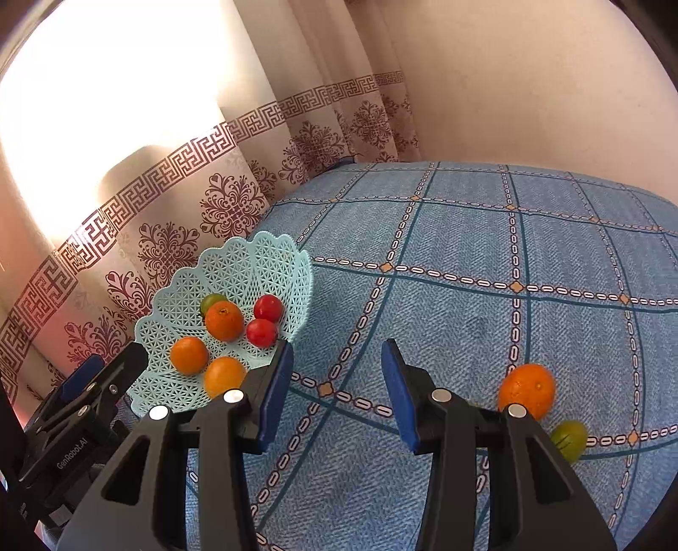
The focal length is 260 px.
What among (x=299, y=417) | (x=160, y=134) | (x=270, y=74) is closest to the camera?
(x=299, y=417)

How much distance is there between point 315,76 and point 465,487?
2.092 ft

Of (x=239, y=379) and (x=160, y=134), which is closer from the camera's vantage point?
(x=239, y=379)

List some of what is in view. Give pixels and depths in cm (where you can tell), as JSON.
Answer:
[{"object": "green fruit", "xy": [570, 439]}, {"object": "table", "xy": [487, 237], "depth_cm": 24.0}, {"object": "pale blue lattice basket", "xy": [237, 259], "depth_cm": 28.9}]

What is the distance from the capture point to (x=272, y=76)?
416 mm

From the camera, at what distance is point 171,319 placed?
26.1cm

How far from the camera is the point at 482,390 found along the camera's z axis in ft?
0.485

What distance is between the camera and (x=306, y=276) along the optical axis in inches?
8.59

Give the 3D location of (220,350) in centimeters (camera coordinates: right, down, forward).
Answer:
(-11.7, 7.2, 24.0)

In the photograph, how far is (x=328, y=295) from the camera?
25.5 cm

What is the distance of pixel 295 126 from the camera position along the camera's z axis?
0.523 m

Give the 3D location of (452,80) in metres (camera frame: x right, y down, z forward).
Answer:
(0.429, -0.735, 0.684)

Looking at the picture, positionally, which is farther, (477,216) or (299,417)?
(477,216)

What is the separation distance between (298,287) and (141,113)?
380mm

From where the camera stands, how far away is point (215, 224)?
405mm

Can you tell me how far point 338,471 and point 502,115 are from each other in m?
1.096

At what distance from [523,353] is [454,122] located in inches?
38.87

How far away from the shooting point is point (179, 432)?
6.2 centimetres
